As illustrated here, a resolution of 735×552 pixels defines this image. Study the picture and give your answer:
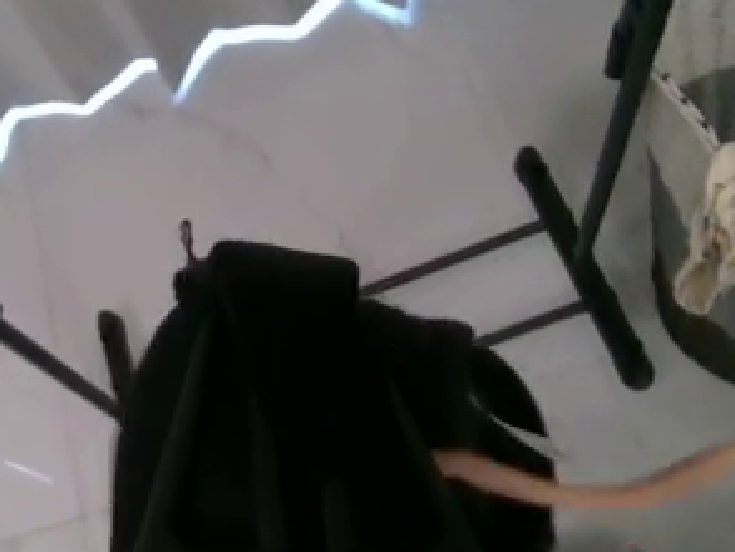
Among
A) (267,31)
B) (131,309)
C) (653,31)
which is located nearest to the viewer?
(653,31)

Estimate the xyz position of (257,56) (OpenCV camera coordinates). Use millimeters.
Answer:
(-200, -393, 1466)

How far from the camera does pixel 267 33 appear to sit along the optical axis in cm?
146.8

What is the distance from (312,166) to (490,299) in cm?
36.5

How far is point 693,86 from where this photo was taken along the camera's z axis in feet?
3.422

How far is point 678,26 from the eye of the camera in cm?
95.7

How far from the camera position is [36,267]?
1349mm

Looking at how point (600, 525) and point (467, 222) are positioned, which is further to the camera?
point (467, 222)

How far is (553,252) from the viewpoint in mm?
1283

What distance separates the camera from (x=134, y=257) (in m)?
1.342

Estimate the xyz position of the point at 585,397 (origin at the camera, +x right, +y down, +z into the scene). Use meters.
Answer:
(0.294, 0.171, 1.200)

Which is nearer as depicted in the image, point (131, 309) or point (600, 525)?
point (600, 525)

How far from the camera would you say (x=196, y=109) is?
1.439m

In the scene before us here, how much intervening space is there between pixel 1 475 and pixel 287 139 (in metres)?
0.734

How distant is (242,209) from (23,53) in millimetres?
466

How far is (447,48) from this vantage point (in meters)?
1.434

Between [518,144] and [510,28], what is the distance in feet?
0.714

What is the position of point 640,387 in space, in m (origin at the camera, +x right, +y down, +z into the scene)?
(0.363, 0.154, 1.193)

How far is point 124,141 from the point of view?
1.427 meters

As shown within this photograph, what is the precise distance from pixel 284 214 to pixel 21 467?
59.4cm

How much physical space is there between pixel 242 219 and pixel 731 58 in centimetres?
70.7

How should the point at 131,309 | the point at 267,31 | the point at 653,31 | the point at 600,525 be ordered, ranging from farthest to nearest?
1. the point at 267,31
2. the point at 131,309
3. the point at 600,525
4. the point at 653,31

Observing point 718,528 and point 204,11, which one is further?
point 204,11
